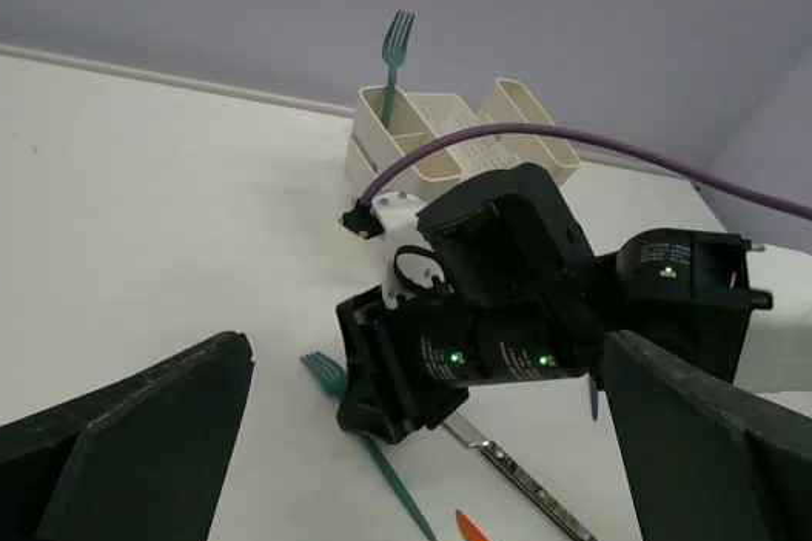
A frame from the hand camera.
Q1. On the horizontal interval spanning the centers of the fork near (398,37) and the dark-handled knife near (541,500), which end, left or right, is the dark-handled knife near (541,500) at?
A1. right

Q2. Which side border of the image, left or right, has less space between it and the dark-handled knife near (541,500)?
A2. right

